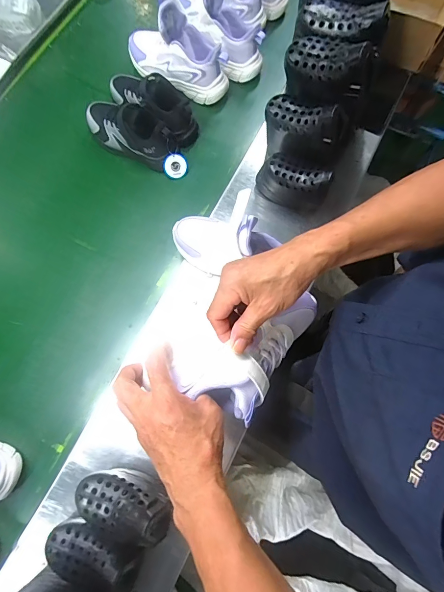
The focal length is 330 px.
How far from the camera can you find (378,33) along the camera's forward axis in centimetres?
52.4

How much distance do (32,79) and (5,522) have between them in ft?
2.881

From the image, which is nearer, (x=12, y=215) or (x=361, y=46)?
(x=361, y=46)

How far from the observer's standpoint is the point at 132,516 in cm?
41.0

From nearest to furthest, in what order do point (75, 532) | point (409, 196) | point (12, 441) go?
point (409, 196)
point (75, 532)
point (12, 441)

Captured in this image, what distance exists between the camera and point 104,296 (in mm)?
617

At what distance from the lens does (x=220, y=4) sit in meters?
0.671

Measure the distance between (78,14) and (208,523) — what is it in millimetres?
1064

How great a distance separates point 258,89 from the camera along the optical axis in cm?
76.5

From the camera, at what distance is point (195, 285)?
0.610 meters

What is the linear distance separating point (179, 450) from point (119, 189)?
550 mm

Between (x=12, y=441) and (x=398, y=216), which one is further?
(x=12, y=441)

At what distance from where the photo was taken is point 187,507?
0.287 m

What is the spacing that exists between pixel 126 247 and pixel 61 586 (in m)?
0.536

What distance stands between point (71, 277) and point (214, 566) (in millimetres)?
523

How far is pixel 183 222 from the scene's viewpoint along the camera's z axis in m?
0.580

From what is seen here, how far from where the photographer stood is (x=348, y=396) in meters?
0.324

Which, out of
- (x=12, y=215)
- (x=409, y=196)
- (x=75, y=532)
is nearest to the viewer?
(x=409, y=196)

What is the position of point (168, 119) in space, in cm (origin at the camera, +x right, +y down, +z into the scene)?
(-10.5, -34.6, 64.4)

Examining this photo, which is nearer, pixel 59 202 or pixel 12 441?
pixel 12 441

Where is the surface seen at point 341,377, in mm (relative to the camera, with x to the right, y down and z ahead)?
(126, 86, 344)

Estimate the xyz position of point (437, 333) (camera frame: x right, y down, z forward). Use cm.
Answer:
(15.9, 2.7, 24.2)

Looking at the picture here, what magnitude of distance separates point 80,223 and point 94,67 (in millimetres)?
406
